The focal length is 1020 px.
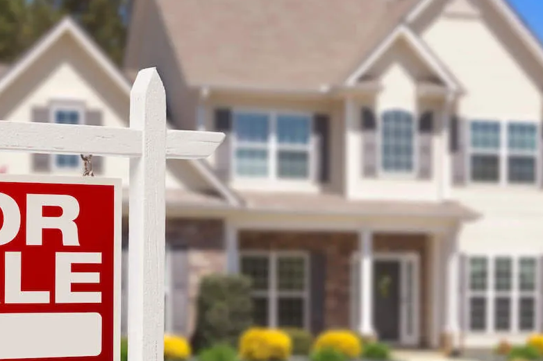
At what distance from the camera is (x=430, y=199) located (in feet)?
79.1

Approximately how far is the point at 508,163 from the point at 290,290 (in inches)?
247

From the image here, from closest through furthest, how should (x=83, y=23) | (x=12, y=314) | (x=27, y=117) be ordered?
(x=12, y=314) < (x=27, y=117) < (x=83, y=23)

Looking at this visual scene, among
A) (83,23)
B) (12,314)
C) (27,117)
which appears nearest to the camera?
(12,314)

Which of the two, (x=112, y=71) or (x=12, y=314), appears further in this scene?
(x=112, y=71)

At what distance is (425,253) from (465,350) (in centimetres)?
276

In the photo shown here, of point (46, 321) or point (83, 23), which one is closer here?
point (46, 321)

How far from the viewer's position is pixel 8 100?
2204cm

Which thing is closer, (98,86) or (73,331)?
(73,331)

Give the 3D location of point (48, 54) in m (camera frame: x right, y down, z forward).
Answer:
(-4.87, -2.77, 22.32)

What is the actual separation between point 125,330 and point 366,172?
6774mm

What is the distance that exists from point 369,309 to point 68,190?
19.9 meters

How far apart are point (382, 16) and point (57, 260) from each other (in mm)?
24468

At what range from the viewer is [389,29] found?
2507 cm

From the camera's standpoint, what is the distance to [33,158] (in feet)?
69.1

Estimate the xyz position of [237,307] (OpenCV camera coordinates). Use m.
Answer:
(-0.69, 2.64, 20.99)

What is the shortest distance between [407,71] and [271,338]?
7.56m

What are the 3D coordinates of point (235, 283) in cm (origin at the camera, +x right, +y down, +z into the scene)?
(-75, 213, 2106)

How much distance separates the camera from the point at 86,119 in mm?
22225

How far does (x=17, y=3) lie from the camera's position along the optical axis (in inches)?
1626

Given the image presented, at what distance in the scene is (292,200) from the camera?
23.4m

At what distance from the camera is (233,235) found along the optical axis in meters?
22.5

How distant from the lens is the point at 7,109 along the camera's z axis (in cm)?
2201
